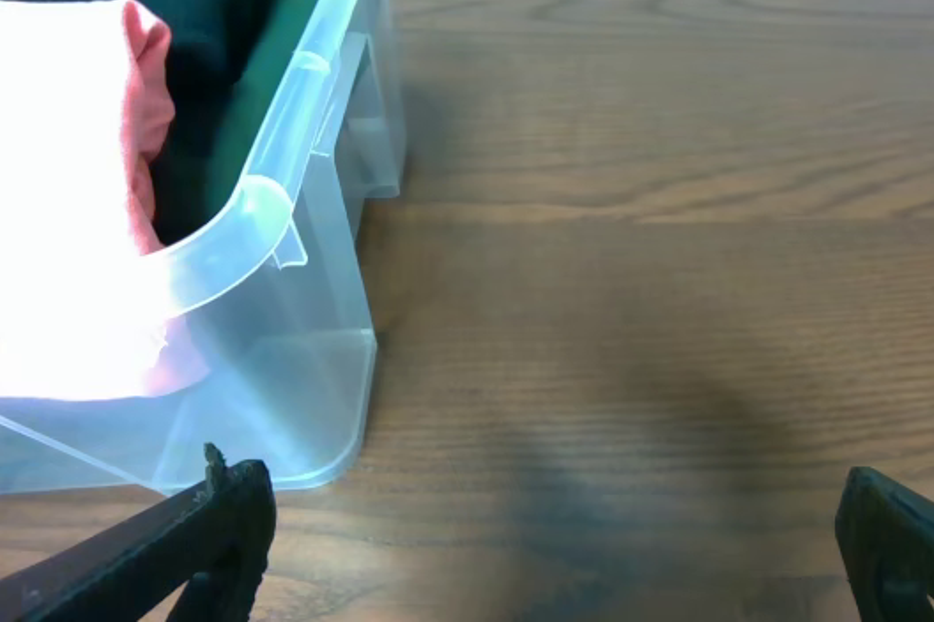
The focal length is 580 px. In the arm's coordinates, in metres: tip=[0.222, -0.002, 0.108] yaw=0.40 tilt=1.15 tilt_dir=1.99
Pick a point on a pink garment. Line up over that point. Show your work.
Pink garment: at (89, 345)
Spot straight below the gripper: below the picture
Gap right in the picture ≈ -0.112 m
Gap up in the picture ≈ 0.044 m
Picture right, in the arm's axes = (cos(yaw), sin(yaw)) = (cos(0.40), sin(0.40)) = (0.921, 0.389)
Picture up, in the arm's axes = (-sin(yaw), cos(yaw)) = (-0.389, 0.921)
Move = gap right * picture right + gap up * picture up = -0.112 * (0.921, 0.389) + 0.044 * (-0.389, 0.921) = (-0.120, -0.003) m
Target = tip + move = (0.222, -0.002) + (-0.120, -0.003) = (0.102, -0.005) m
Length of the move = sqrt((-0.120)^2 + (-0.003)^2) = 0.120 m
Lined up to begin with (within 0.02 m)? 0.120 >= 0.02, so no
